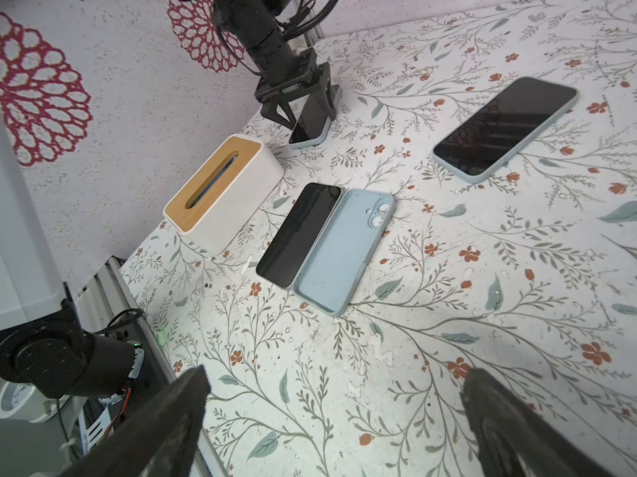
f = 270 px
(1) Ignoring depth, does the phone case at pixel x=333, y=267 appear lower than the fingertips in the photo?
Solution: no
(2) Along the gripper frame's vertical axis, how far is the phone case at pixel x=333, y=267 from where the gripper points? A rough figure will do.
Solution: 0.09 m down
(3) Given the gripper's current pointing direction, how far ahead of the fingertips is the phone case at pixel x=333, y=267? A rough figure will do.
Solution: 0.20 m
